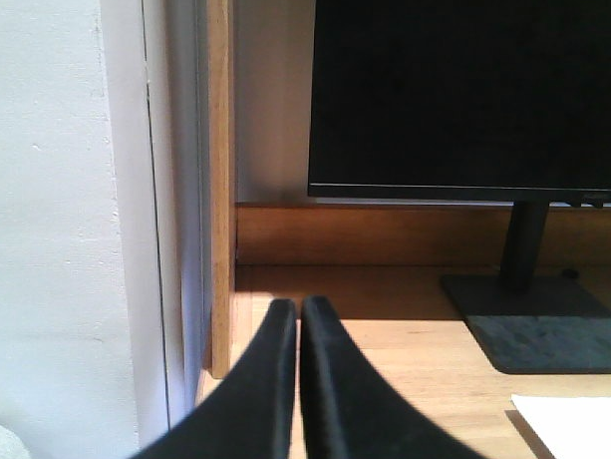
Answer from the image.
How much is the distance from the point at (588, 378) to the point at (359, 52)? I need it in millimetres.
About 366 millimetres.

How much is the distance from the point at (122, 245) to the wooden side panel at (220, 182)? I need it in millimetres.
About 91 millimetres.

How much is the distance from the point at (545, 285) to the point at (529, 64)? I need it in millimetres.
About 311 millimetres.

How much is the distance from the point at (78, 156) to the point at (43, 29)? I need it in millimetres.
About 85 millimetres.

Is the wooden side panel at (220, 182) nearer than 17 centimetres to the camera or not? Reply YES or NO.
NO.

